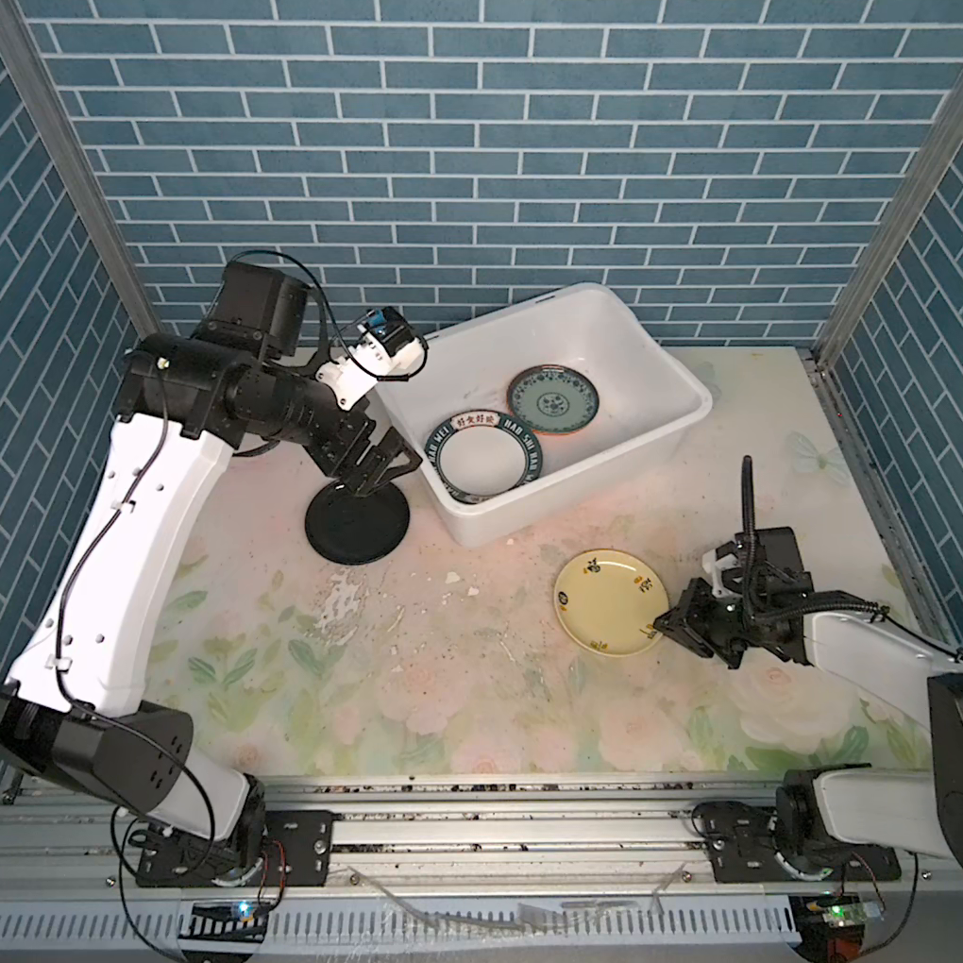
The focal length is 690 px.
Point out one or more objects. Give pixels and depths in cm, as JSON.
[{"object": "green rim plate", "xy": [480, 457], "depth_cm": 106.8}]
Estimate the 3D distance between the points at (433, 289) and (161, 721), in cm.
84.9
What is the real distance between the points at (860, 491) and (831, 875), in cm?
54.6
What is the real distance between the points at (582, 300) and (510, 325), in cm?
13.7
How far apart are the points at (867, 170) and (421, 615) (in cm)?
89.9
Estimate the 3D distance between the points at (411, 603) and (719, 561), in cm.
40.6
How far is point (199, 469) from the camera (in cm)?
45.0
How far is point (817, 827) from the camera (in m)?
0.65
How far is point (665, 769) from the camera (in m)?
0.81
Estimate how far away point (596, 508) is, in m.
1.03
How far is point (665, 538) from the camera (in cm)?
100.6
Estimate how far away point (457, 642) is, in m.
0.90
